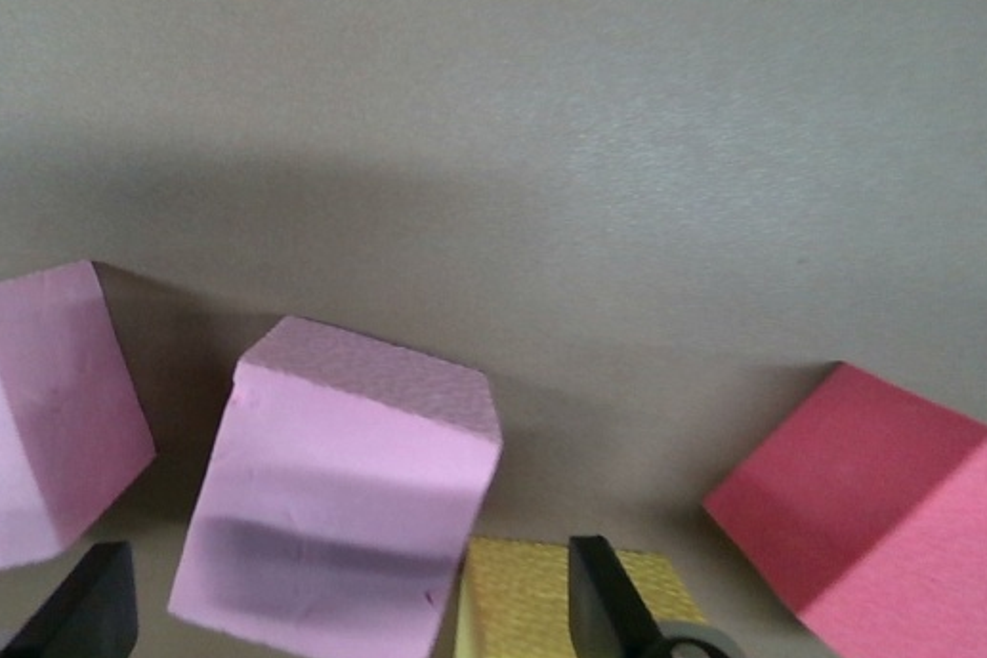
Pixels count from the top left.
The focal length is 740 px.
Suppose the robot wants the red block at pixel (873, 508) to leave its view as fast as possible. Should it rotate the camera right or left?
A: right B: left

B

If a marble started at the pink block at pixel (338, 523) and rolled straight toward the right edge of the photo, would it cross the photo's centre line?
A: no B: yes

B

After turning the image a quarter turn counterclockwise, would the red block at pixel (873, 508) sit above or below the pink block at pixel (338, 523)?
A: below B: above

B

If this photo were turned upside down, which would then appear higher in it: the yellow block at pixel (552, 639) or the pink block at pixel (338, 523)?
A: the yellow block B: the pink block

A

